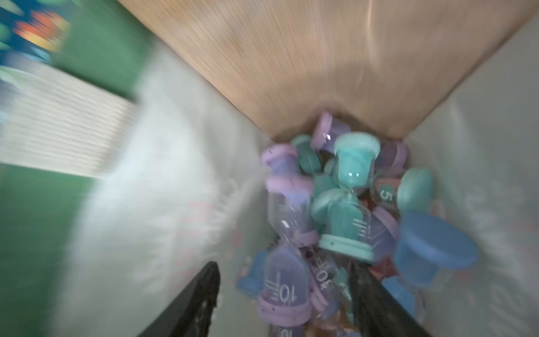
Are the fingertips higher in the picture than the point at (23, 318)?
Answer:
yes
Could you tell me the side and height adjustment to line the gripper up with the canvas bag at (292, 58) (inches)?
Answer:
0.2 right, 3.6 up
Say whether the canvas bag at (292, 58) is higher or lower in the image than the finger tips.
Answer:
higher
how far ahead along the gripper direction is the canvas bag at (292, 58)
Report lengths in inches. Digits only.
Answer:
2.7
